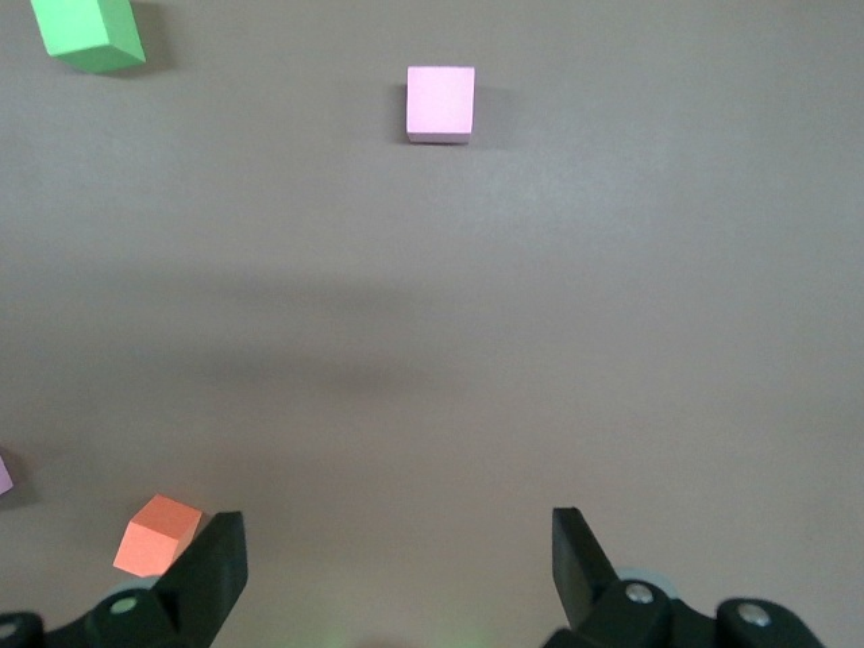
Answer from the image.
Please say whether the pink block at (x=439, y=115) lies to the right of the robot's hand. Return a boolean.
True
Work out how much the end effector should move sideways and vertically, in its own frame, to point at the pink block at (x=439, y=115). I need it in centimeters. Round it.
right 2; up 22
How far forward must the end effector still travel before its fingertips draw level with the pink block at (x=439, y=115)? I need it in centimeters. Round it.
35
